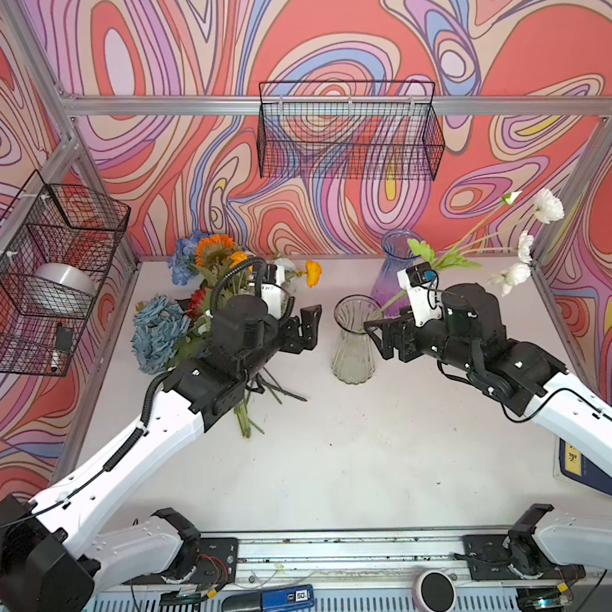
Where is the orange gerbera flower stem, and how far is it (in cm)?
(210, 250), 99.5 cm
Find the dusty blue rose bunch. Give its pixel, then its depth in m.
(159, 327), 0.909 m
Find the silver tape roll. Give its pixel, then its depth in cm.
(57, 288), 70.8 cm
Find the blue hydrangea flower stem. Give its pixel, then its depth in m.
(181, 262), 1.126 m
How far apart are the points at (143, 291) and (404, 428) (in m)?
0.772
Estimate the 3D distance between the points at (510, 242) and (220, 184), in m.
0.860
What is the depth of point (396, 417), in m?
0.931
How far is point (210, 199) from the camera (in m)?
1.136
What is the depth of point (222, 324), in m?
0.535
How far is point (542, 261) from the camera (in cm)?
128.7
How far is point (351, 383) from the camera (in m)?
0.959
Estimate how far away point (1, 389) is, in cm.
75.8
